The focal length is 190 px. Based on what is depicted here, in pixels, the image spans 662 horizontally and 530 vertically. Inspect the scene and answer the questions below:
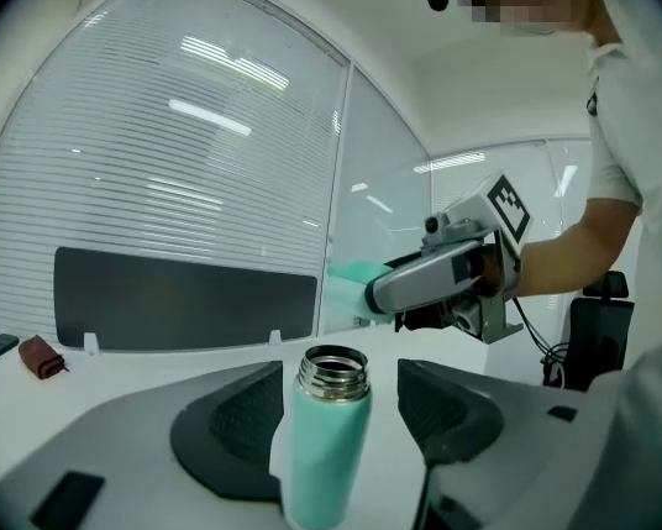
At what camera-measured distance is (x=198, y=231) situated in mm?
476

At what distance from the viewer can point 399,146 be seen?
1.256 metres

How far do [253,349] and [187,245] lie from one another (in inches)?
14.71

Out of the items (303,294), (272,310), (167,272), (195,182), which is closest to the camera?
(167,272)

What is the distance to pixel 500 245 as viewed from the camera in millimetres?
119

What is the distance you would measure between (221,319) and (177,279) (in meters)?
0.168

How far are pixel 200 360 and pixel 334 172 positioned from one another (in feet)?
2.860

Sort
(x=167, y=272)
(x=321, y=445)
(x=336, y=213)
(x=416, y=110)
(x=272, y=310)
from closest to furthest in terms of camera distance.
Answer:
(x=321, y=445), (x=167, y=272), (x=272, y=310), (x=336, y=213), (x=416, y=110)

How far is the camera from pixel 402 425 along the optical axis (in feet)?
0.864

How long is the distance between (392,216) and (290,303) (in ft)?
2.856

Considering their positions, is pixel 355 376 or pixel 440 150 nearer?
pixel 355 376

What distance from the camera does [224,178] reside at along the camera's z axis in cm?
51.7

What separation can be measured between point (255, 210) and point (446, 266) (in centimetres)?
60.7

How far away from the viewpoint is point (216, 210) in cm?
51.0

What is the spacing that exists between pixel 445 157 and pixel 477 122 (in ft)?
1.574

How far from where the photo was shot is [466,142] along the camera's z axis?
1.409 metres

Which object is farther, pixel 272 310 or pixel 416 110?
pixel 416 110

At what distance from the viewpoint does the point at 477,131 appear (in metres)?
1.261

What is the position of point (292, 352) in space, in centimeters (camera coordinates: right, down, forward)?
(-13.0, 28.8, 57.2)

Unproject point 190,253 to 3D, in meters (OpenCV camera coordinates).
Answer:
(-0.396, -0.034, 0.463)

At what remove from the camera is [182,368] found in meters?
0.349

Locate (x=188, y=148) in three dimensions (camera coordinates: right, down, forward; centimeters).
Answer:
(-42.5, -34.7, 43.3)

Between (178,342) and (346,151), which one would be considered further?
(346,151)
